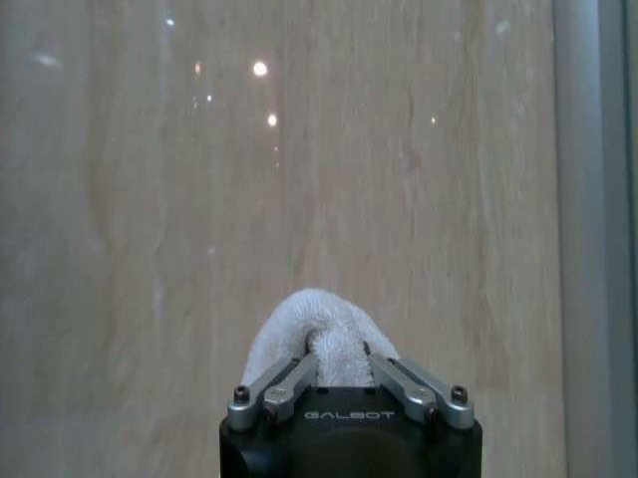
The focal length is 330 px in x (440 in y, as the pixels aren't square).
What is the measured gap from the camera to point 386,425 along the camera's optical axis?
11.9 centimetres

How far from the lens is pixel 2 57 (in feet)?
0.85

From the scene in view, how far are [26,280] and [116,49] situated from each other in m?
0.16

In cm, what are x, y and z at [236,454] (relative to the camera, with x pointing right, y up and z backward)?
(-2.9, -5.2, -10.8)

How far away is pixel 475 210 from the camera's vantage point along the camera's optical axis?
29.1 cm

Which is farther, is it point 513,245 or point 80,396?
point 513,245

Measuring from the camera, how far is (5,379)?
0.814 feet

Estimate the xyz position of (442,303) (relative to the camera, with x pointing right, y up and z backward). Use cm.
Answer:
(10.3, -3.8, -28.4)

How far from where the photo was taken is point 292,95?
28.0cm

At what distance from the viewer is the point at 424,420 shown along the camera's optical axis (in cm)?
12.3

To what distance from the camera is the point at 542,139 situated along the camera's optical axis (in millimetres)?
299

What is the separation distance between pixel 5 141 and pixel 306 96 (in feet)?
0.79

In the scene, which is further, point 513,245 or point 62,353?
point 513,245

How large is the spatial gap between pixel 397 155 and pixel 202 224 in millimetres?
172

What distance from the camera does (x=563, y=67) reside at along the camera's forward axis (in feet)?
0.96

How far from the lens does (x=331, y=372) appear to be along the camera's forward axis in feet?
0.53

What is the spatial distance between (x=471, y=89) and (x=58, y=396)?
15.58 inches

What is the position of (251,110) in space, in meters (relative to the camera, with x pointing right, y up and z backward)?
(-0.062, 0.087, -0.276)

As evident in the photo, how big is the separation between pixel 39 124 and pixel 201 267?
15.6 cm

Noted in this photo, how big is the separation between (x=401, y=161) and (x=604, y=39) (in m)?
0.18
